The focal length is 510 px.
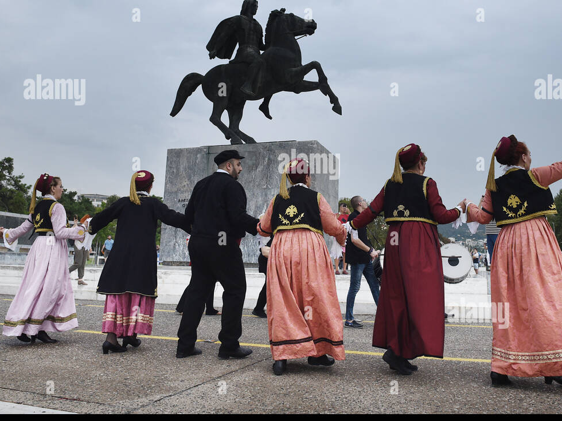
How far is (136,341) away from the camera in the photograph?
561 centimetres

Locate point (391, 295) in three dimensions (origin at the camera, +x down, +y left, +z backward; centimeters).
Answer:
(74, -98, -444)

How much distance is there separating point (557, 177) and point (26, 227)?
572cm

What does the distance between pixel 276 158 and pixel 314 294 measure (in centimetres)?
797

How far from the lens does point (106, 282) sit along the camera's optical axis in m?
5.45

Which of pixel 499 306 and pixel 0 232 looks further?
pixel 0 232

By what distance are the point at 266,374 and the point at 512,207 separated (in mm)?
2450

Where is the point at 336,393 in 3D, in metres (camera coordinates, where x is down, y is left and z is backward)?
(1.29, -0.40, -3.62)

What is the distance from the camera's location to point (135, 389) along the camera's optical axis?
375cm

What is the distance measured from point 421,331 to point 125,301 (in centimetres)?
310

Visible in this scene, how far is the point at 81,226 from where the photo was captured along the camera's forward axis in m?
6.13

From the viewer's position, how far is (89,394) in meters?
3.59

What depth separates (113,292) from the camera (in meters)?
5.42

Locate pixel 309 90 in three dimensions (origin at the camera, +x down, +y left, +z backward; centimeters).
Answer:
(-304, -72, -1275)

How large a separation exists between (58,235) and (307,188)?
316 centimetres

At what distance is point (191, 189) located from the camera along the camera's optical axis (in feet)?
42.5

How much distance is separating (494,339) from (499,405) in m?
0.79

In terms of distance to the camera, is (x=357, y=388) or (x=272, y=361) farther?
(x=272, y=361)

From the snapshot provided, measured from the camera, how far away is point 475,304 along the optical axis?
27.5 ft

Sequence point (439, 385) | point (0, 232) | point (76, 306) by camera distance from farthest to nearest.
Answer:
point (76, 306), point (0, 232), point (439, 385)

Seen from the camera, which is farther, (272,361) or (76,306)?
(76,306)

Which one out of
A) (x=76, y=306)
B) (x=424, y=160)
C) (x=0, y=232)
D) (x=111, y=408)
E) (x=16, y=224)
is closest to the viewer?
(x=111, y=408)

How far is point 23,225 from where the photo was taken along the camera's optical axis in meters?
6.28
